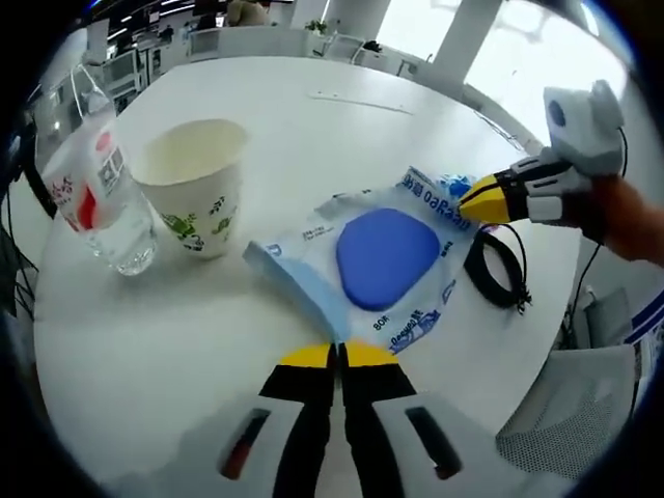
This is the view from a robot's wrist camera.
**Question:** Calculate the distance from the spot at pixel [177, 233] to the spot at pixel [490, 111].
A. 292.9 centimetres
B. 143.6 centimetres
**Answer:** A.

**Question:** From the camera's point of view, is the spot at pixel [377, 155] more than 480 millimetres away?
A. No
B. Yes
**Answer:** A.

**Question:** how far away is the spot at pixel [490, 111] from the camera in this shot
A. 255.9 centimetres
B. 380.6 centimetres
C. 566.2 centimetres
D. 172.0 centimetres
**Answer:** D.

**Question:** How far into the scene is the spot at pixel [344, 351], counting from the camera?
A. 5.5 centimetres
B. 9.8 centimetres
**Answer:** B.

